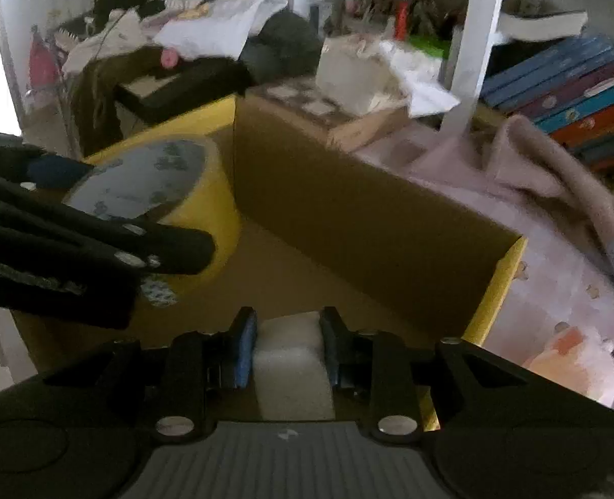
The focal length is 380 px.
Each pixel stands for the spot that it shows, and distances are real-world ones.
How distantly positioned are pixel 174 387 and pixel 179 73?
616mm

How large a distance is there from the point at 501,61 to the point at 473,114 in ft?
0.385

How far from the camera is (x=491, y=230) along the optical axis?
19.9cm

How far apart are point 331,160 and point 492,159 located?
0.235 metres

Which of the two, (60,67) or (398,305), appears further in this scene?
(60,67)

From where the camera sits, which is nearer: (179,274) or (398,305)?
(179,274)

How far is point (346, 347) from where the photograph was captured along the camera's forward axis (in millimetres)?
102

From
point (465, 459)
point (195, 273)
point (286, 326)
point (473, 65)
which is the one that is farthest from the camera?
point (473, 65)

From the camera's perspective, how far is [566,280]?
0.337m

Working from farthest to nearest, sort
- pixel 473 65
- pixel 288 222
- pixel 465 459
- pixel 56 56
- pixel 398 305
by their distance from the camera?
pixel 56 56 > pixel 473 65 > pixel 288 222 > pixel 398 305 > pixel 465 459

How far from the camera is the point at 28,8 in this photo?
4.763 feet

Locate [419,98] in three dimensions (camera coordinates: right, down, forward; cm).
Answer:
(11.7, -15.2, 35.4)

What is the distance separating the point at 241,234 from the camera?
1.121ft

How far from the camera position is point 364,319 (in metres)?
0.288

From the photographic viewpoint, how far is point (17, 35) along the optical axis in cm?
150.9

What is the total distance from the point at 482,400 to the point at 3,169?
0.204 meters

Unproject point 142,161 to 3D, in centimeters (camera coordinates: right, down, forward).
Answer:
(-9.0, -4.8, 19.1)

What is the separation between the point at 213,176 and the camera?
16.3 centimetres

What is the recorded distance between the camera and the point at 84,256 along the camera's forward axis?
78mm

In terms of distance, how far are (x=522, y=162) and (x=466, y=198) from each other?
0.270ft

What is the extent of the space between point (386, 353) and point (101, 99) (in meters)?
0.689

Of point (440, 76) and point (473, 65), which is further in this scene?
point (440, 76)

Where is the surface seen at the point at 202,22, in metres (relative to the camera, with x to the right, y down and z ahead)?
(-0.180, -0.396, 0.561)
